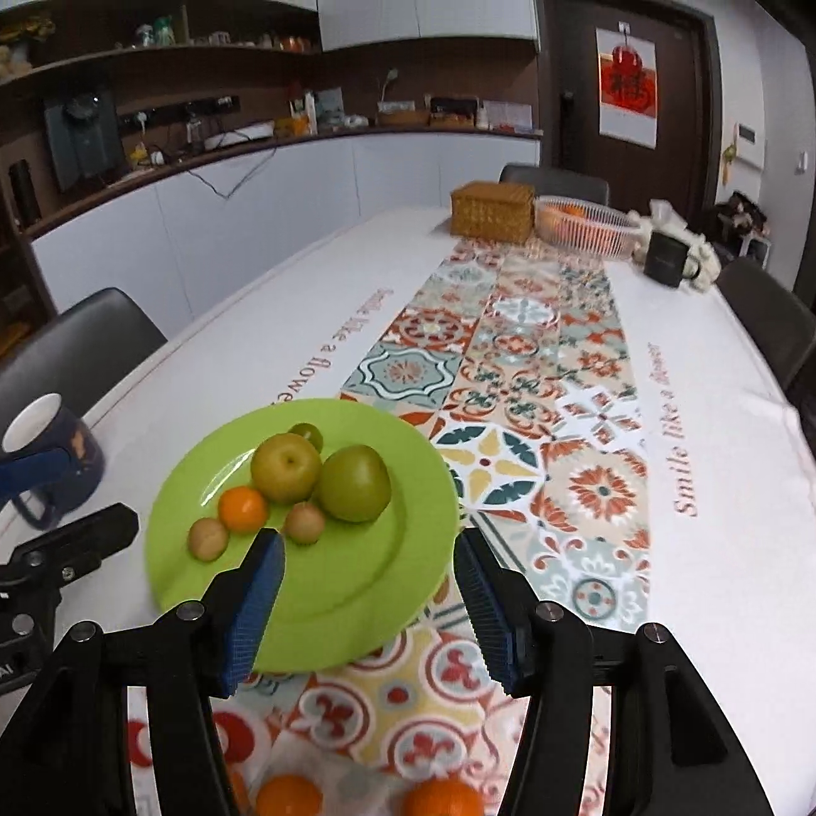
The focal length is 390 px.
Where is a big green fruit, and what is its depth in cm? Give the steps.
Pixel: (354, 486)
Endpoints: (354, 445), (354, 522)
Size in the image = 522 − 445 = 77 px
Physical size ≈ 4.8 cm
Distance = focal length × physical size ÷ size in the image = 390 × 4.8 ÷ 77 = 24.3 cm
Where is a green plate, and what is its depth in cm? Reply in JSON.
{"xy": [351, 590], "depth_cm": 21.9}
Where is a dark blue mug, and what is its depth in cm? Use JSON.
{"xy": [44, 426], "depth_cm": 24.2}
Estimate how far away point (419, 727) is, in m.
0.16
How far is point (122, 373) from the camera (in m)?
0.47
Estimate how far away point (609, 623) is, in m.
0.19
